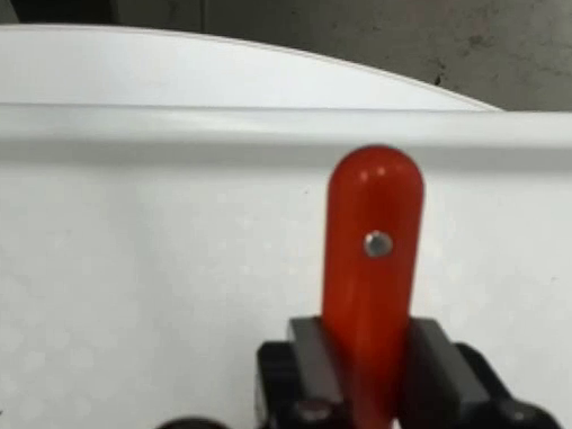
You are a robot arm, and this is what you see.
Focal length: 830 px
What depth does the camera see the handle @ [376, 204] at?
Roughly 151 mm
Which one is more in the foreground, pixel [511, 343] or pixel [492, 38]?
Pixel [511, 343]
depth from camera for pixel [158, 107]
Roughly 280 mm
In this picture, how far from the camera is pixel [475, 403]?
Roughly 134 mm
